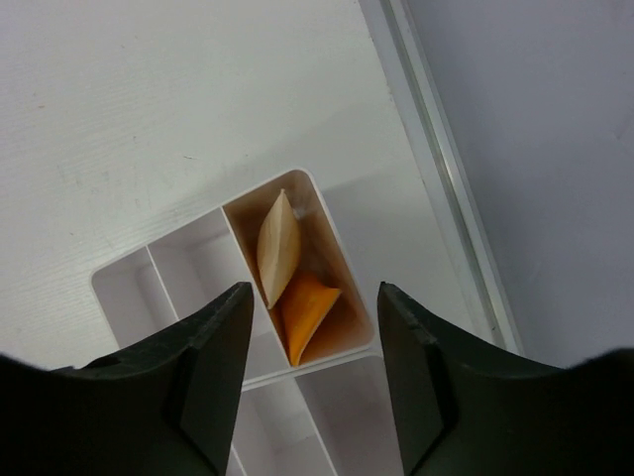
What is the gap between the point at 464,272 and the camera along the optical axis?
342 mm

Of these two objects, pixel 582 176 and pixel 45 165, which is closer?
pixel 582 176

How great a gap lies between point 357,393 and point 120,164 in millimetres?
263

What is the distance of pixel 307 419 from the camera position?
31.0 centimetres

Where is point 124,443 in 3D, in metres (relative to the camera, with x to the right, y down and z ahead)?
(-0.029, 0.032, 0.059)

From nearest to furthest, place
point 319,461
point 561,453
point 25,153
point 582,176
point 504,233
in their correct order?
1. point 561,453
2. point 582,176
3. point 319,461
4. point 25,153
5. point 504,233

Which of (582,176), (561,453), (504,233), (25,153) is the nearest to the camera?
(561,453)

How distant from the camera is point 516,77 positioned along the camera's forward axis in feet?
0.914

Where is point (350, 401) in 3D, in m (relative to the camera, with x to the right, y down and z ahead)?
(0.030, 0.133, 0.314)

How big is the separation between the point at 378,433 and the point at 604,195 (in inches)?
8.87

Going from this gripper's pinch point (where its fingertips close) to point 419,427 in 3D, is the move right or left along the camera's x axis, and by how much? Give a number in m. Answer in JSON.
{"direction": "right", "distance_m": 0.025}

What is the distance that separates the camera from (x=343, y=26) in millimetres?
324

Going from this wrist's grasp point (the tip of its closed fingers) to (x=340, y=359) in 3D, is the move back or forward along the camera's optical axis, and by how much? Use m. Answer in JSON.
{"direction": "forward", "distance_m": 0.043}

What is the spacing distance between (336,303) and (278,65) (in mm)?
206

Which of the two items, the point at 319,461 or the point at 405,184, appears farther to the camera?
the point at 405,184

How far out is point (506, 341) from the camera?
35.1cm

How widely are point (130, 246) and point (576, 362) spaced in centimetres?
37.4

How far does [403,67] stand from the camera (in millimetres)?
348

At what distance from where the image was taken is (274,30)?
1.048ft

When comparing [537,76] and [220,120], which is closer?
[537,76]

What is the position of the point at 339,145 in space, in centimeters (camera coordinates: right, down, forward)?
(2.1, -7.5, 32.2)

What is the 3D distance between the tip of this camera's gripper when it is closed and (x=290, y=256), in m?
0.047

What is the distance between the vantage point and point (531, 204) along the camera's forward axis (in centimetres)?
30.9

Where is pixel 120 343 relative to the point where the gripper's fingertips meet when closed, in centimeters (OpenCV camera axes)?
(-12.0, 4.6, 9.1)

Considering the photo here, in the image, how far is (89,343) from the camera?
303mm

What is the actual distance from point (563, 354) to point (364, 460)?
196mm

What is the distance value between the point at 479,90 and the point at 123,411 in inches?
13.58
